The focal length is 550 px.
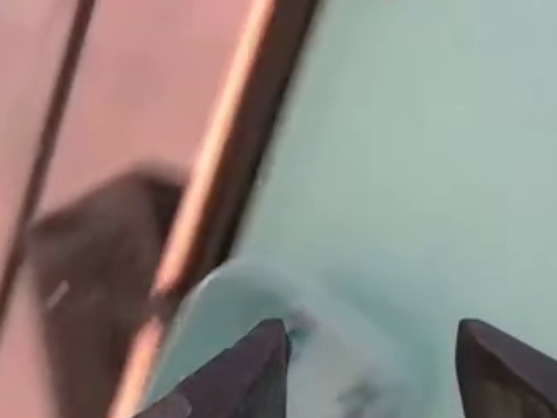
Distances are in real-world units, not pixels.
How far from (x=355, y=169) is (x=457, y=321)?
0.287 feet

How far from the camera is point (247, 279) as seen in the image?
0.853ft

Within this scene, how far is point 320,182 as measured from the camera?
0.277 metres

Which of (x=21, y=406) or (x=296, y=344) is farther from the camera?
(x=21, y=406)

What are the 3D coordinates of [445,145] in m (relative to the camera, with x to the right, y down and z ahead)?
(0.076, -0.029, 0.248)

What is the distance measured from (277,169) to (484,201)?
107 millimetres

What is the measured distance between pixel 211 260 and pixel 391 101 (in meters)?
0.124

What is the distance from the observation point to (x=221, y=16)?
136.5cm

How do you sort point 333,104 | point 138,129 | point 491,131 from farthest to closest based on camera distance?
point 138,129 → point 333,104 → point 491,131

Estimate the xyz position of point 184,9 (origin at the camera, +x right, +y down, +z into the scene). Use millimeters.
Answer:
(-229, -491, 1428)

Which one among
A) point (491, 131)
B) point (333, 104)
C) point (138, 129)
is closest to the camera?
point (491, 131)

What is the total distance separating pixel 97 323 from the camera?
0.722 m

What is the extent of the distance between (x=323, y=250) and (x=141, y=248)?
1.601 feet

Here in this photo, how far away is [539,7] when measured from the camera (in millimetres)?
238

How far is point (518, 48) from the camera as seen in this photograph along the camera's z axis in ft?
0.784

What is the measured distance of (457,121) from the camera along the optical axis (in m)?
0.248

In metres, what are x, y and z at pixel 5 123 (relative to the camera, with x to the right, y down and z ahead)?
(-0.819, -0.254, 1.751)

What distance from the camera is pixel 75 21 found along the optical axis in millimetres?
1646

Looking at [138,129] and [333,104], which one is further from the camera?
[138,129]

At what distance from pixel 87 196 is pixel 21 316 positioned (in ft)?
3.148

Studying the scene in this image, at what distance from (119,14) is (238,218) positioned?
1.412m

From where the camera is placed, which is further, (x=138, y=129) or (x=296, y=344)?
(x=138, y=129)

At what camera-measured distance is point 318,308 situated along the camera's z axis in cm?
25.5
